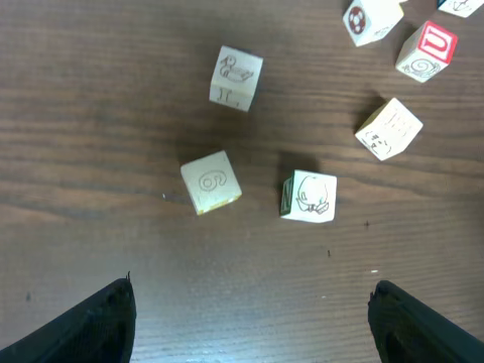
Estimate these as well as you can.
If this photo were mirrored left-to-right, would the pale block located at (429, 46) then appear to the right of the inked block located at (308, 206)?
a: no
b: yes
a
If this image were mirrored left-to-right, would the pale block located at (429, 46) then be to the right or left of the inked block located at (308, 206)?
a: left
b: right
a
